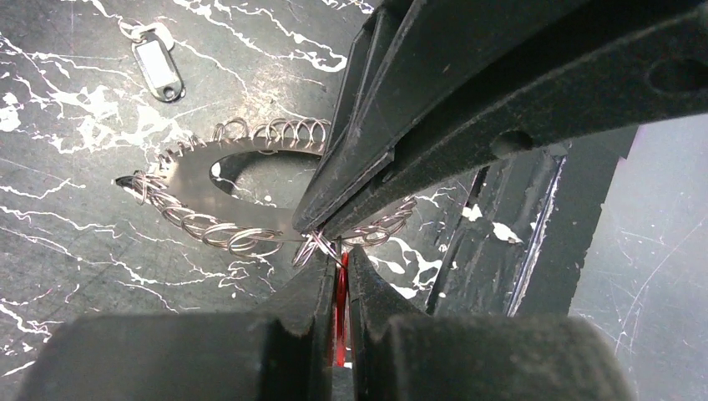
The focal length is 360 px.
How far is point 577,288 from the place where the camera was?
0.32 meters

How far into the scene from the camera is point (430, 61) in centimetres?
7.5

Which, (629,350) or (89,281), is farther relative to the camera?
(629,350)

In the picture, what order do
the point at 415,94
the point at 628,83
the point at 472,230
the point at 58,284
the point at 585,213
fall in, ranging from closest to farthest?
the point at 628,83
the point at 415,94
the point at 58,284
the point at 472,230
the point at 585,213

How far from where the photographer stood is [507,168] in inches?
12.16

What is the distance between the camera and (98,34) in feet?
0.79

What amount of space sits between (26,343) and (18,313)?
20mm

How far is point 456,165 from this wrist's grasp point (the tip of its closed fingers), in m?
0.07

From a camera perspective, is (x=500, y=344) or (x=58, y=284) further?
(x=58, y=284)

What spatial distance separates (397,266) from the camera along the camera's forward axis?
0.28 meters

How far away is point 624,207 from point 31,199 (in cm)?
47.2

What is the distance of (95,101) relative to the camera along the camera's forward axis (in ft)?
0.79

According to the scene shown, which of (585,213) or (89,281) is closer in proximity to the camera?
(89,281)

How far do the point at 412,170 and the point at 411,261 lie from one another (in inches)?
7.66

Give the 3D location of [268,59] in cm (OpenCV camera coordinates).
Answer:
(-5.8, -10.7, 26.6)

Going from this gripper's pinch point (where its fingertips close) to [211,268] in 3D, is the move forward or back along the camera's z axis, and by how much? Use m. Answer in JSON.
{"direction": "forward", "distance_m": 0.101}

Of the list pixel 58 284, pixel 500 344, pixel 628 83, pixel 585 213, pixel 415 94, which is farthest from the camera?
pixel 585 213

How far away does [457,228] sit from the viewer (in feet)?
0.97

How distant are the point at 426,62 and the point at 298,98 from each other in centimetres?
20.7

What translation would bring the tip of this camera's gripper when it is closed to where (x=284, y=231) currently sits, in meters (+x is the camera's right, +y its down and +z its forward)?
(-0.025, -0.006, 0.007)

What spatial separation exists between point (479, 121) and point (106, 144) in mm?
250

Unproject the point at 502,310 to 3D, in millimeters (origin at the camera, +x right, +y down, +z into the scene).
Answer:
(130, 89, 301)

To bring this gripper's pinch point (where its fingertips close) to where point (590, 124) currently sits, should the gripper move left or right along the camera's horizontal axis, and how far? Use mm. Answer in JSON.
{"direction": "right", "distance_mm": 52}

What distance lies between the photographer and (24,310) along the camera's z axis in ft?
0.74

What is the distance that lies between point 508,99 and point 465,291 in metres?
0.25

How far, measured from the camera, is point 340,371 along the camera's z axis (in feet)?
0.88

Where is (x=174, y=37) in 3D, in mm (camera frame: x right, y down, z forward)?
(-122, -117, 252)
